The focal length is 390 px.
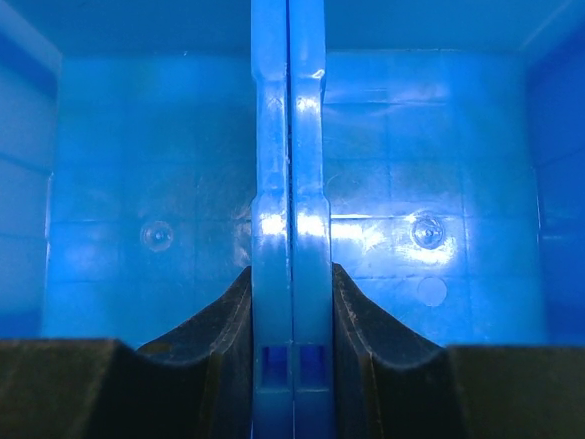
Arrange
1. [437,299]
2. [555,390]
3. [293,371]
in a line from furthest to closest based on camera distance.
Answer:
[437,299]
[293,371]
[555,390]

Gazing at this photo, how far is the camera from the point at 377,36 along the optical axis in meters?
0.223

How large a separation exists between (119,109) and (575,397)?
0.816 ft

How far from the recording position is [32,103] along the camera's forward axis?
212mm

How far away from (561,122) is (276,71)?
171mm

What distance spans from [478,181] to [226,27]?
0.165 metres

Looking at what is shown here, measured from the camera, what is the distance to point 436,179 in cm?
22.3

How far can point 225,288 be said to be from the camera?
0.217 meters

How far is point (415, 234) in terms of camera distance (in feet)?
0.718

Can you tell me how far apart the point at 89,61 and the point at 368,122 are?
170mm

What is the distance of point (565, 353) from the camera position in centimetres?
3.3

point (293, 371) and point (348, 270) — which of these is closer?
point (293, 371)

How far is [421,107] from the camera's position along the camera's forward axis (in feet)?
0.750

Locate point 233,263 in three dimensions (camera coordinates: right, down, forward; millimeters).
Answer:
(-33, 24, 219)

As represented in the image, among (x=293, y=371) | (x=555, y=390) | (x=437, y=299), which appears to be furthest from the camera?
(x=437, y=299)

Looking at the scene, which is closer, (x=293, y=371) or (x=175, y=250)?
(x=293, y=371)

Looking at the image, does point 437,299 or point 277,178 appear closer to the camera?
point 277,178

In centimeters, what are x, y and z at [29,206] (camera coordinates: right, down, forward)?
(-14.0, -0.7, 20.9)

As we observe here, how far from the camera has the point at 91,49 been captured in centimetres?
22.9

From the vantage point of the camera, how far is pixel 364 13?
0.676 ft

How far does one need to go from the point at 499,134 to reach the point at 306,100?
158 millimetres

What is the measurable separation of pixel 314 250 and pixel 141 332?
0.144m

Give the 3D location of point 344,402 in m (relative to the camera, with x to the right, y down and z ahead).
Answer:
(0.012, 0.043, 0.091)
